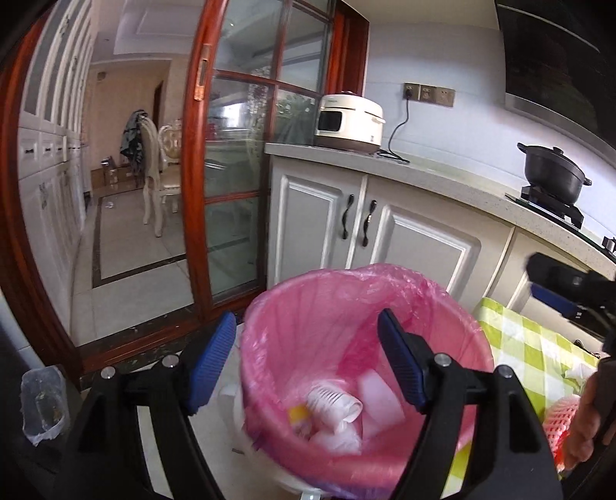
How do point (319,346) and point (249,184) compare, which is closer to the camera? Point (319,346)
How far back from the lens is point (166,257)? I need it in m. 1.519 m
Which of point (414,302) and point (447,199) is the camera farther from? Point (447,199)
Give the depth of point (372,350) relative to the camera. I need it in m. 0.307 m
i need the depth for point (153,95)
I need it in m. 3.192 m
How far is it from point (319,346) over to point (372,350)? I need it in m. 0.076 m
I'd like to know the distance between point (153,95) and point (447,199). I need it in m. 5.286 m
